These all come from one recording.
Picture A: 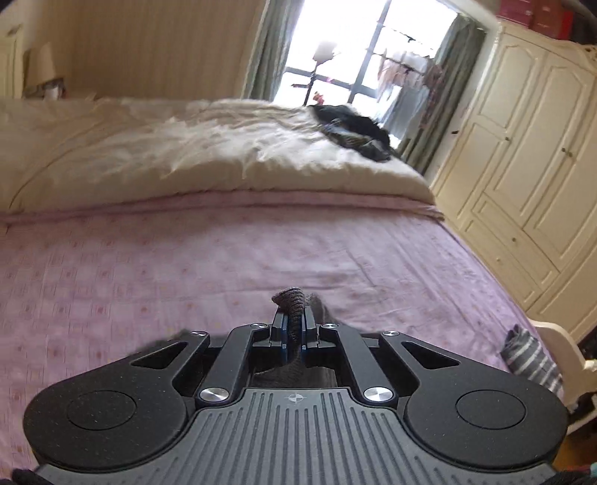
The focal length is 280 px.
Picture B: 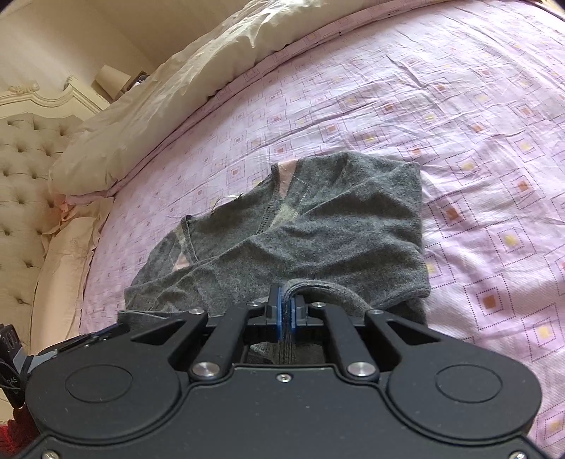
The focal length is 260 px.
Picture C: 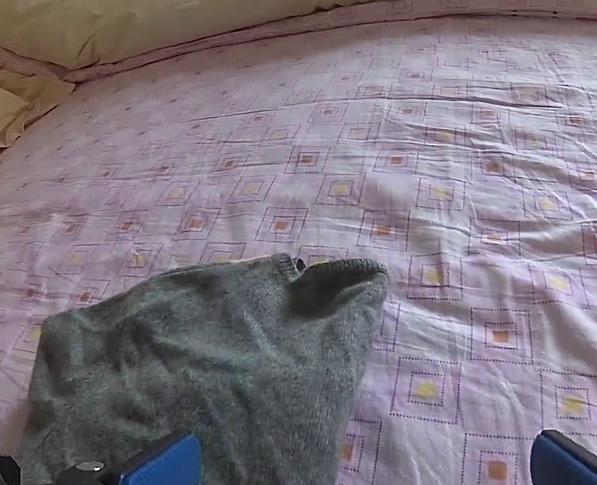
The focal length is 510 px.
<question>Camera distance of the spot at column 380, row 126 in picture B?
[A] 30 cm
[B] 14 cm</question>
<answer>A</answer>
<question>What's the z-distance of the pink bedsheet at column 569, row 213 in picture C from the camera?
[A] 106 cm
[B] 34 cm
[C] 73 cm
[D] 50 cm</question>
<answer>B</answer>
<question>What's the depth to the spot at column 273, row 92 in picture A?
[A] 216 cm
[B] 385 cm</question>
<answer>A</answer>
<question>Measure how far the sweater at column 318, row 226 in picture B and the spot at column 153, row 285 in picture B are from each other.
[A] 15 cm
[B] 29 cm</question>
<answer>B</answer>
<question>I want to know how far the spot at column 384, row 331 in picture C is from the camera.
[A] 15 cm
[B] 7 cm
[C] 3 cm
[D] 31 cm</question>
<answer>D</answer>
